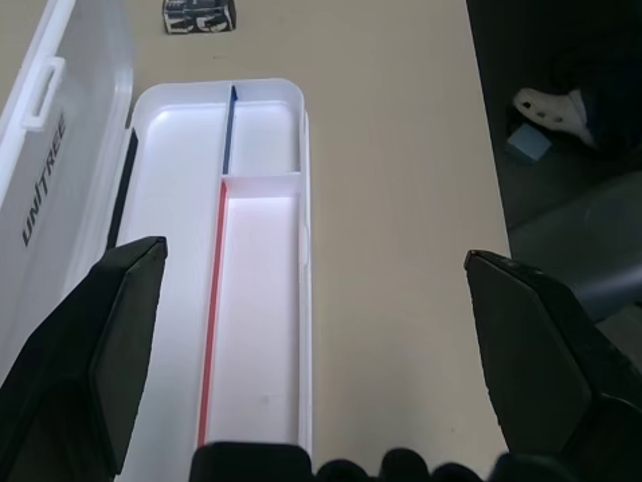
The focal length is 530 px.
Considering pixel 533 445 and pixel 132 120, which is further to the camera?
pixel 132 120

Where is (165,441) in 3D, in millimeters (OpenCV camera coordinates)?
(-56, 72, 187)

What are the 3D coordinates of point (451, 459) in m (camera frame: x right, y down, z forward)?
(0.044, 0.075, 0.185)

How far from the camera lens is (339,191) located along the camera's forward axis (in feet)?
0.818

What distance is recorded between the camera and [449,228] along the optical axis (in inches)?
9.29

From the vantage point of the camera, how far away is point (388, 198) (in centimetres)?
24.6

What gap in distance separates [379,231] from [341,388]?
72 millimetres

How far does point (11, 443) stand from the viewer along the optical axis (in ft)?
0.213

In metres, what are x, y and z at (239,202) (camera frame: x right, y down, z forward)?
(-0.038, -0.018, 0.244)

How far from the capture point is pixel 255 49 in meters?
0.308

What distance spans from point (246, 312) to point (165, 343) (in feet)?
0.112

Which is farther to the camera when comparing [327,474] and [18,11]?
[18,11]

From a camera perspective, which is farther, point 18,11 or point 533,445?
point 18,11

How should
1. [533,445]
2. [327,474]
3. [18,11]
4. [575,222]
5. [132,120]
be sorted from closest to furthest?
[327,474] → [533,445] → [132,120] → [18,11] → [575,222]

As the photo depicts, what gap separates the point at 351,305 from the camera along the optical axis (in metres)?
0.218

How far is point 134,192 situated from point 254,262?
0.233ft

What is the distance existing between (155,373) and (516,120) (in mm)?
1167

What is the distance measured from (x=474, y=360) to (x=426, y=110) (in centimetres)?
13.2

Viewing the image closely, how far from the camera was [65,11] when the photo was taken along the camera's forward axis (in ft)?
0.564

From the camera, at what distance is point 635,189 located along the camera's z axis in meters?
0.388

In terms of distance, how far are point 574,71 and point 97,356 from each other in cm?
139.6

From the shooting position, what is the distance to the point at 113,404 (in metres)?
0.085

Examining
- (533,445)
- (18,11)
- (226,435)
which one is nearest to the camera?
(533,445)
